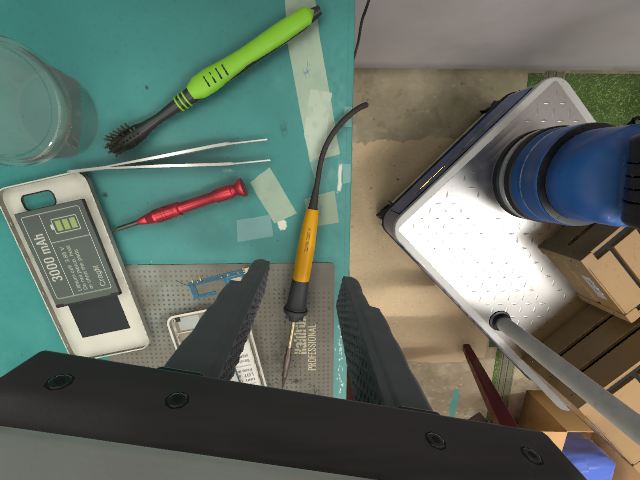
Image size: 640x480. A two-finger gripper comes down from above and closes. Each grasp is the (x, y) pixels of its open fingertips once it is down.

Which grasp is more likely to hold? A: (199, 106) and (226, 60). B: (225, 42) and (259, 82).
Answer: B

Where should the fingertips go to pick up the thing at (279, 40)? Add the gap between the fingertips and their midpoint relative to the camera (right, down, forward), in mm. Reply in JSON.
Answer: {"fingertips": [[196, 58], [228, 107]], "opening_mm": 38, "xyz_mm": [-78, -114, 212]}

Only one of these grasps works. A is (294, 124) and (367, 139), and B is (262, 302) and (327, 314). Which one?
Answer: B

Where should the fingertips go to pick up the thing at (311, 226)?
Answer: [[283, 249], [325, 258]]

